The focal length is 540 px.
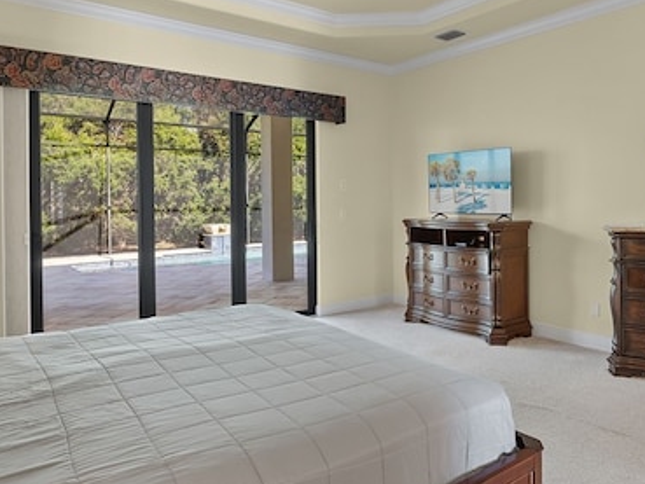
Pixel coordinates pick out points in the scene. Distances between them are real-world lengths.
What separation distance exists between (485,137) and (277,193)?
227 centimetres

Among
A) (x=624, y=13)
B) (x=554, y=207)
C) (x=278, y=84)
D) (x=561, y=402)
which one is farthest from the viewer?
(x=278, y=84)

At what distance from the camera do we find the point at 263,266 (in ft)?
20.2

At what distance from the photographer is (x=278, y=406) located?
1.65 metres

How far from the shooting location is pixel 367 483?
142 centimetres

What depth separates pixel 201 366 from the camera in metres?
2.09

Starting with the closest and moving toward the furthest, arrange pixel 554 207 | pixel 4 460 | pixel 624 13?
pixel 4 460 < pixel 624 13 < pixel 554 207

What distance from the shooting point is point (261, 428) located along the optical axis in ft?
4.91

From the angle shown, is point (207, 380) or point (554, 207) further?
point (554, 207)

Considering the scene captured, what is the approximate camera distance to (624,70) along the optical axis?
3797mm

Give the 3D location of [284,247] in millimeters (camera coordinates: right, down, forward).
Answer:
(-395, 43, 6285)

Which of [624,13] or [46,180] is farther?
[46,180]

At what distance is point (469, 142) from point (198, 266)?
2.92 metres

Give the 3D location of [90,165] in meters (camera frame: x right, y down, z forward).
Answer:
(-1.87, -0.66, 4.84)

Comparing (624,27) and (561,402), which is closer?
(561,402)

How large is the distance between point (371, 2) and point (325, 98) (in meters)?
1.24

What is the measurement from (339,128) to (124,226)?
2294 millimetres

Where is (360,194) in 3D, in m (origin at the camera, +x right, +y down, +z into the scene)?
(0.45, -0.54, 6.05)

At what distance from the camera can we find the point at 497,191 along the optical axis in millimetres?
4732

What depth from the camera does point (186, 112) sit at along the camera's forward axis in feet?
16.8

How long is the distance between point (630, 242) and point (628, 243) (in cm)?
2

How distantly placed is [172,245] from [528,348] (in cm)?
324

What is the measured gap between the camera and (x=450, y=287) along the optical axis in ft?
16.3
